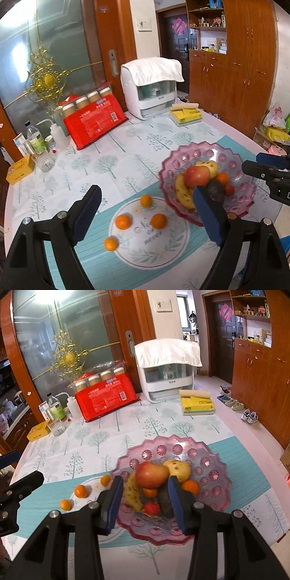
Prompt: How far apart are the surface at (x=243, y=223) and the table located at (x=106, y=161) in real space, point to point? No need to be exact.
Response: approx 19 in

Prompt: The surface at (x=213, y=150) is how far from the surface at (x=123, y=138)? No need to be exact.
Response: I'd say 14 in.

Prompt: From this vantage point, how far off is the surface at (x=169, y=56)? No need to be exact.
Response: Around 111 in.

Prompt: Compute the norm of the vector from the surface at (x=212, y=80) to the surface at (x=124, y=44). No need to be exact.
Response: I'd say 66 in.

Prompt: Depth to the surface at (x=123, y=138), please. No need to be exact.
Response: Approximately 23 in.

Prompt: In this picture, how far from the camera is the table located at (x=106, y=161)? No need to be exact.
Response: 20 in, roughly.

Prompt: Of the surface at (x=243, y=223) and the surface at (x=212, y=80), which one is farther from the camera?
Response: The surface at (x=212, y=80) is further away.

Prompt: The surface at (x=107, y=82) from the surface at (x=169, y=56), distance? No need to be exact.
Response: Around 117 in.

